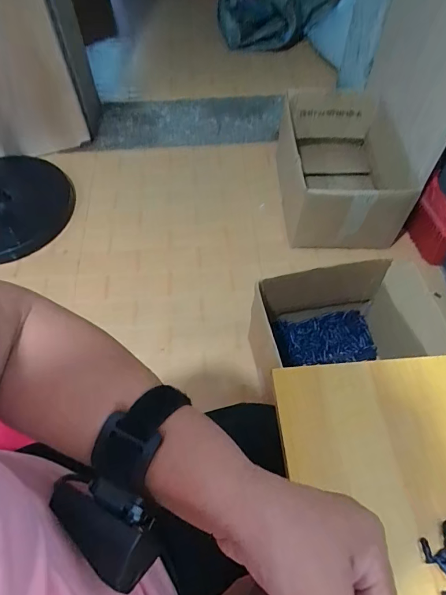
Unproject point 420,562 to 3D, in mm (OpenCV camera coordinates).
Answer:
(150, 201, 294)

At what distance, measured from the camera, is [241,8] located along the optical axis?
1.40 m

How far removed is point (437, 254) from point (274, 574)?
1018mm

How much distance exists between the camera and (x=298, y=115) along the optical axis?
1122mm

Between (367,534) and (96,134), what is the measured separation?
1383 mm

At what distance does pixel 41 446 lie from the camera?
0.779 feet

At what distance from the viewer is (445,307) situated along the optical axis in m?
0.99

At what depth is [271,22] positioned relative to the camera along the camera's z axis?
1.44m

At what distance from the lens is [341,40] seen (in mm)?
1308

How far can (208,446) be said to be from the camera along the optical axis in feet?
0.72

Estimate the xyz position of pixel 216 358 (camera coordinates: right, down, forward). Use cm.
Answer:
(-1.5, 14.2, 90.1)

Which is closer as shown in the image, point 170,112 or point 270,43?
point 170,112

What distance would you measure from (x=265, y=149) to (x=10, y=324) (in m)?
1.10

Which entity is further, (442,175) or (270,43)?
(270,43)

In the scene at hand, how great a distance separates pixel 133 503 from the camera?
0.23m

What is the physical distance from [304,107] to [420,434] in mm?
1007

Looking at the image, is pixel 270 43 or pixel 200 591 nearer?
pixel 200 591

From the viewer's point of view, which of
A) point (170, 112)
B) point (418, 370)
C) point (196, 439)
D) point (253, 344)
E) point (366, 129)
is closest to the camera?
point (196, 439)

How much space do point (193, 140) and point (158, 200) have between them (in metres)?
0.29

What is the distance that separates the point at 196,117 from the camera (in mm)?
1303

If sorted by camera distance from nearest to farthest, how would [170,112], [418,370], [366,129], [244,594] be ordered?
[418,370], [244,594], [366,129], [170,112]

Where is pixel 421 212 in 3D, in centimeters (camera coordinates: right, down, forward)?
(52.6, -22.6, 102.7)

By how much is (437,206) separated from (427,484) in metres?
0.88
